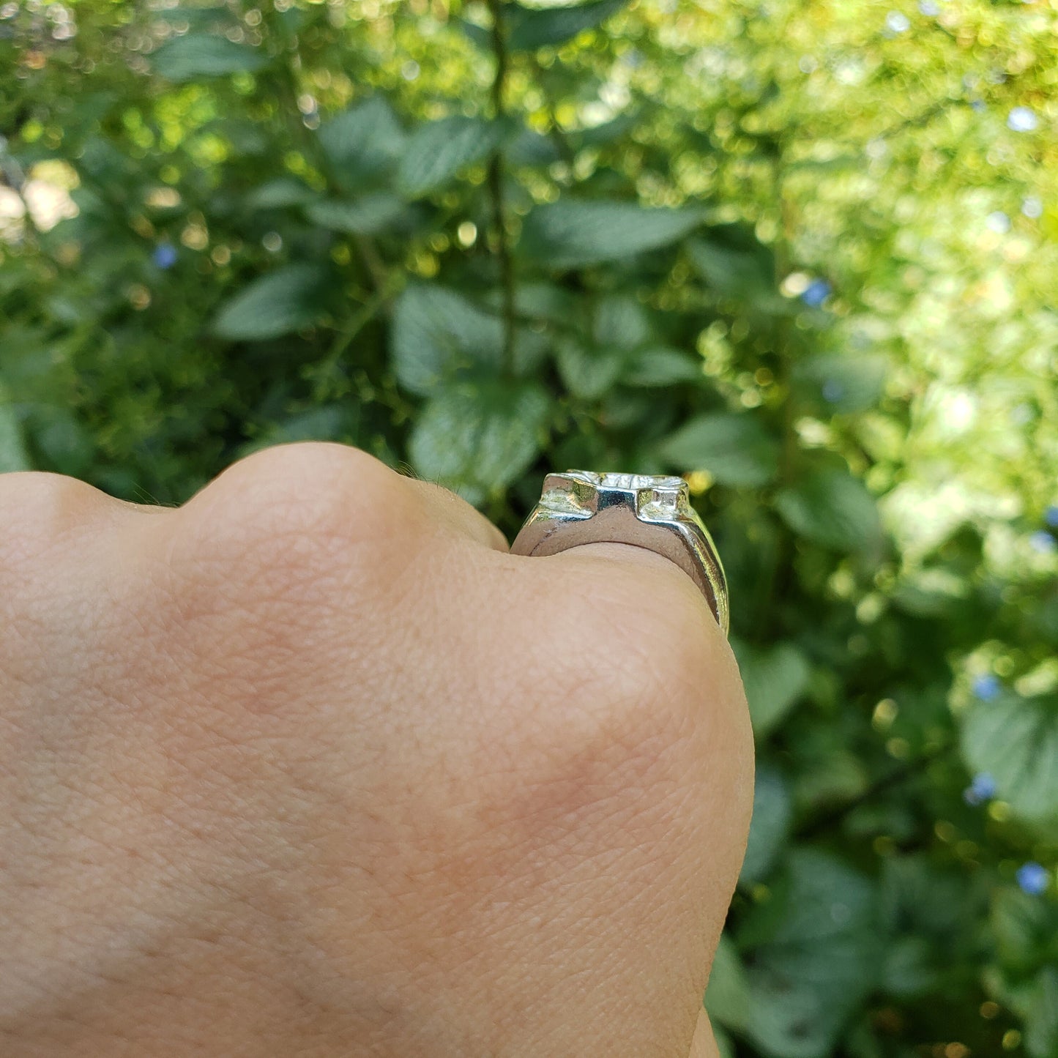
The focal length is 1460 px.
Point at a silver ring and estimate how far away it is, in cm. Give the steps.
Pixel: (627, 523)
Endpoints: (541, 495), (718, 556)
Size in pixels = √((718 - 541)² + (556 - 495)²) = 187 px
Real size ≈ 2.0 cm
Distance from the camera = focal length · real size / size in pixels = 1460 · 2.0 / 187 = 15.6 cm
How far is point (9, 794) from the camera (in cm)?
13.0
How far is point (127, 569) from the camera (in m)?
0.131
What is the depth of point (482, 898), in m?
0.130
